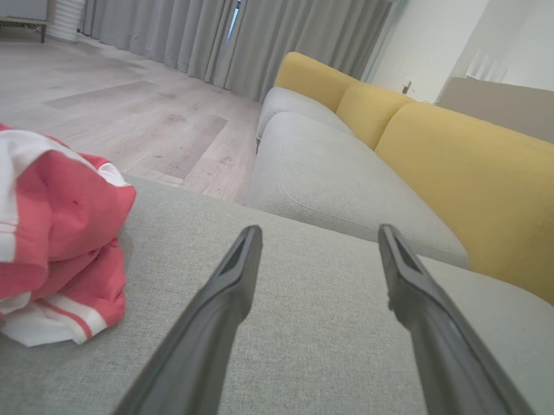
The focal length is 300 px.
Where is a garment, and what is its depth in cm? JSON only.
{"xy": [16, 240], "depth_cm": 12.9}
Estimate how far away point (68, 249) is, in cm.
17.1
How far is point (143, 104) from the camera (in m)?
1.77
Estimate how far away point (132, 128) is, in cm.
142.0
